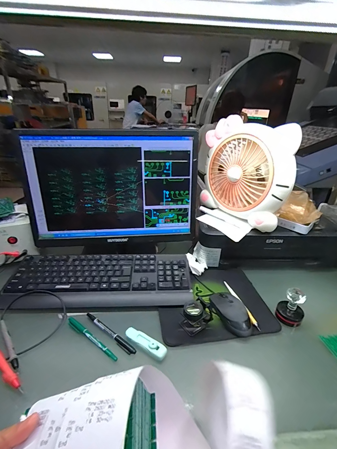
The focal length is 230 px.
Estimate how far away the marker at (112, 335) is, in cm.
45.0
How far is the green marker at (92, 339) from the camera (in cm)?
43.9
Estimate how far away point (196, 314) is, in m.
0.45
